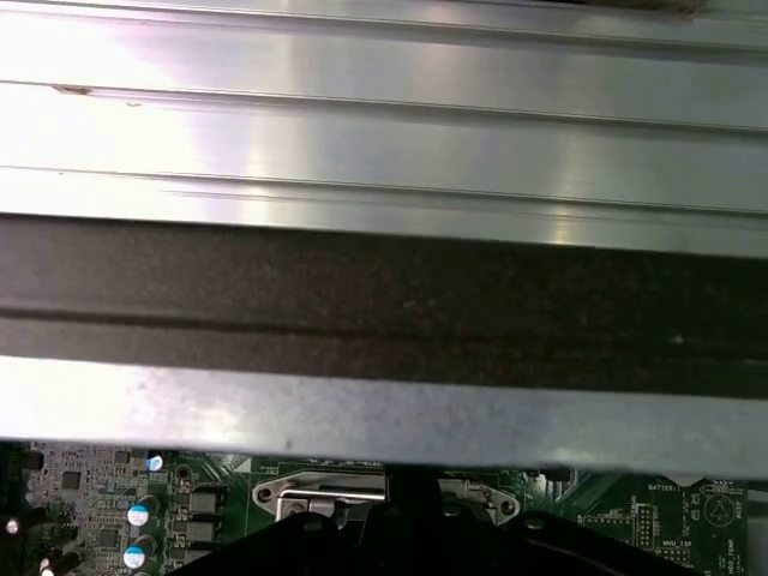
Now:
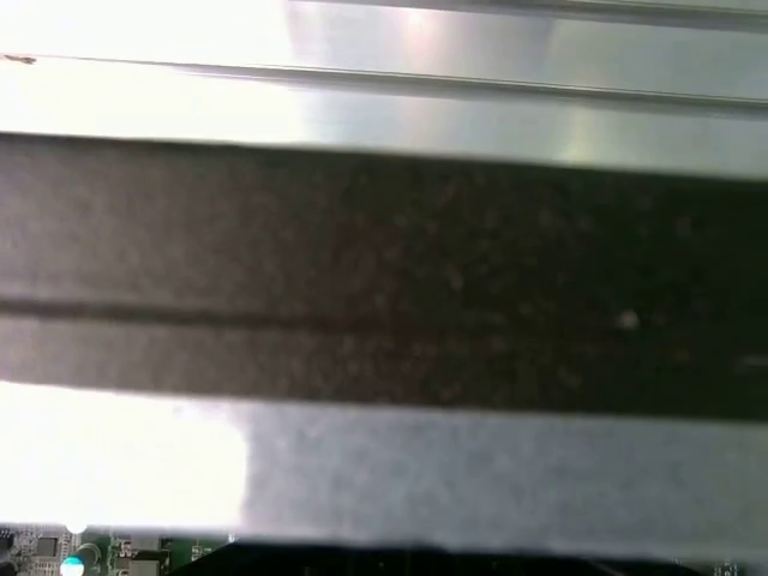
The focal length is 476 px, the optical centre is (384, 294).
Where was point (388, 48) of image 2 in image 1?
[397, 80]
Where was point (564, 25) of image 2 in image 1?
[562, 59]
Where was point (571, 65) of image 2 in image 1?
[569, 95]
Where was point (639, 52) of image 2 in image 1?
[632, 83]
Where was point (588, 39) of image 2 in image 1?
[585, 71]
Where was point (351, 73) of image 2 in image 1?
[362, 103]
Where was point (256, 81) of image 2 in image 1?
[273, 110]
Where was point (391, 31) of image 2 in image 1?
[401, 64]
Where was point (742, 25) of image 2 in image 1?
[726, 59]
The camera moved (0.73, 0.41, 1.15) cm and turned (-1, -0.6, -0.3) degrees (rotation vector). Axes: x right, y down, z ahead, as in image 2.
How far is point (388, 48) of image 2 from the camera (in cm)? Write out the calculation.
Same point in image 1: (397, 80)
Lens distortion: small
With the camera's turn undone = (397, 80) rotated by (1, 0.6, 0.3) degrees = (403, 70)
Disparity in y = 70 - 48 = 22 px
Pixels from centre = 70 - 294 = -224 px
Depth = (focal length * move down - pixels from centre * move ahead) / disparity = (476 * 0.41 - (-224) * 1.15) / 22 = (195.16 - (-257.6)) / 22 = 452.76 / 22 = 20.6 cm
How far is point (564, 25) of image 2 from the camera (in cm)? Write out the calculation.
Same point in image 1: (562, 59)
Lens distortion: small
With the camera's turn undone = (562, 59) rotated by (1, 0.6, 0.3) degrees = (571, 49)
Disparity in y = 49 - 25 = 24 px
Pixels from centre = 49 - 294 = -245 px
Depth = (focal length * move down - pixels from centre * move ahead) / disparity = (476 * 0.41 - (-245) * 1.15) / 24 = (195.16 - (-281.75)) / 24 = 476.91 / 24 = 19.9 cm
